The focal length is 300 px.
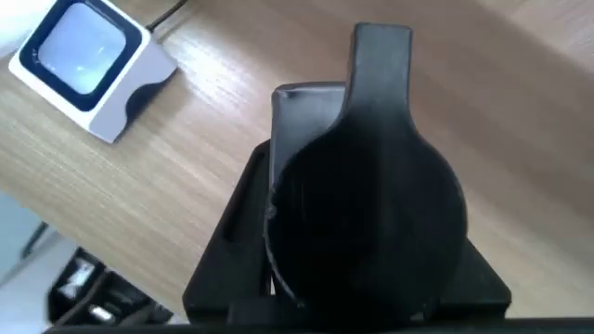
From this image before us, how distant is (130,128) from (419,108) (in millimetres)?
308

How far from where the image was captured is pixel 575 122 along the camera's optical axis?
34.2cm

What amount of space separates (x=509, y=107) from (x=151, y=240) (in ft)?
1.34

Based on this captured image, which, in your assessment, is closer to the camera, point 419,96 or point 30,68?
point 30,68

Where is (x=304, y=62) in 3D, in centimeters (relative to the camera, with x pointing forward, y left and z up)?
(33.1, -0.8, 11.2)

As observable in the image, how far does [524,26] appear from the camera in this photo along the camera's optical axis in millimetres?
345

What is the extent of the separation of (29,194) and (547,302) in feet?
1.78

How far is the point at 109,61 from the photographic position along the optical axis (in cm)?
25.7

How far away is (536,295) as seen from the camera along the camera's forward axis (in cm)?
32.0

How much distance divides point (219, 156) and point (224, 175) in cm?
2.1

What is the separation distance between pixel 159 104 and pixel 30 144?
0.13 metres

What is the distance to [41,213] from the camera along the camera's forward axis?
296 mm

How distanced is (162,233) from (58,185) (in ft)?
0.38

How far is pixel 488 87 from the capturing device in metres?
0.34

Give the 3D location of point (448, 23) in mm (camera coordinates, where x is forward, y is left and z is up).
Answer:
(347, -174, 163)

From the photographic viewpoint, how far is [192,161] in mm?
310

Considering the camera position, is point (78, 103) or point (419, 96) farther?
point (419, 96)

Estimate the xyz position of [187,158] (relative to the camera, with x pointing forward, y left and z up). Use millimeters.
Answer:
(310, 112, 7)

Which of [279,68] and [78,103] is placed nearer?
[78,103]

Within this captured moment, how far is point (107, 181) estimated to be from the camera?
0.30 meters

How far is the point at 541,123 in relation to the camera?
0.34 meters
